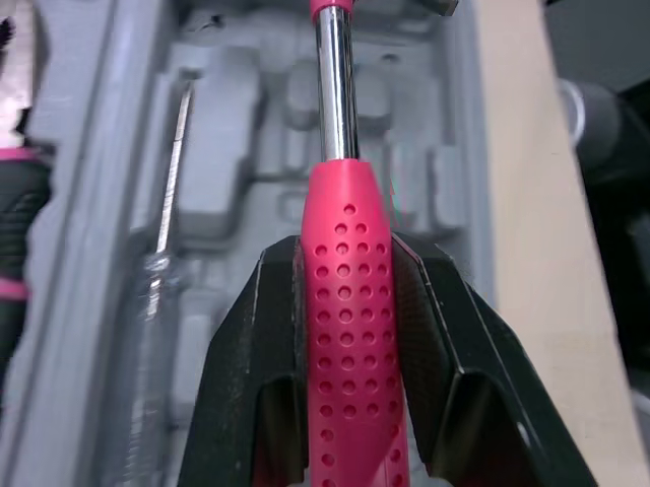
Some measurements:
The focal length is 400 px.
The distance from the camera to the hammer located at (346, 304) is 3 inches.
From where the picture was taken, point (327, 357) is about 3 inches away.
Comparing how far point (450, 463) and point (59, 54) are from the camera, the nearer is point (450, 463).
Point (7, 38) sits 5 inches from the camera.
In the real scene, point (327, 357) and point (52, 219) are separated by 4 inches, point to point.
As for point (363, 456) and point (52, 219), the farther away is point (52, 219).
